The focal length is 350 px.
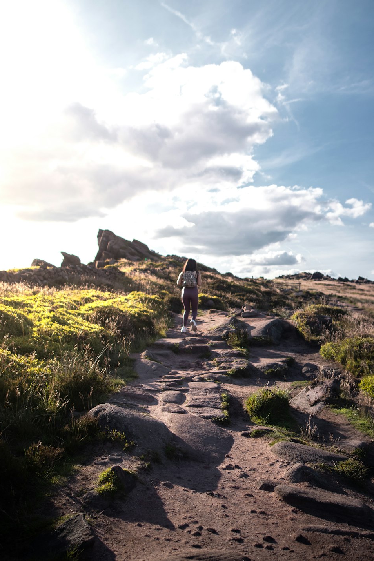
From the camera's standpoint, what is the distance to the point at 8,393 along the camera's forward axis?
5402mm

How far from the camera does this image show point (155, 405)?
22.5ft

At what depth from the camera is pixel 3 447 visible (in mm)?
4026

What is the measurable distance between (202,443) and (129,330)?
7694 mm

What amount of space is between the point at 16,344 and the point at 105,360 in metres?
2.07

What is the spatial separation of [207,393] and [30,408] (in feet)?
12.1

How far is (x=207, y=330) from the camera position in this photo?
1425 centimetres

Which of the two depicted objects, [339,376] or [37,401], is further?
[339,376]

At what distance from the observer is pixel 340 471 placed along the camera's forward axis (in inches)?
190

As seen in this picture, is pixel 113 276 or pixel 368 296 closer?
pixel 113 276

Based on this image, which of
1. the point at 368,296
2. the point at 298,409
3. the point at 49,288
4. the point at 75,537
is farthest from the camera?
the point at 368,296

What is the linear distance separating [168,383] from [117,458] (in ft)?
12.6

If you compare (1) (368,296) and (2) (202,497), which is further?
(1) (368,296)

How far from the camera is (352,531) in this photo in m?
3.61

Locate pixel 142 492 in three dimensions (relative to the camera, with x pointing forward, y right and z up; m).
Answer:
(4.03, -0.51, -2.41)

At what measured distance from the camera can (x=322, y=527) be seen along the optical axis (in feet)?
11.9

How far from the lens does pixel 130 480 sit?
4087 millimetres

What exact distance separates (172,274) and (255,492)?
29741mm

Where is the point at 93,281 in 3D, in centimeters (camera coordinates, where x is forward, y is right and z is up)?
(2496, -662, -10)

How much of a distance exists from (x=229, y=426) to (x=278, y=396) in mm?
1251

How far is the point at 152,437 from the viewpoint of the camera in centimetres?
508

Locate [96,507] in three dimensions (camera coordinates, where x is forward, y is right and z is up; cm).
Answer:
(363, -92, -231)

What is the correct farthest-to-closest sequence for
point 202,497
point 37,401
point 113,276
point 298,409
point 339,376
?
point 113,276
point 339,376
point 298,409
point 37,401
point 202,497
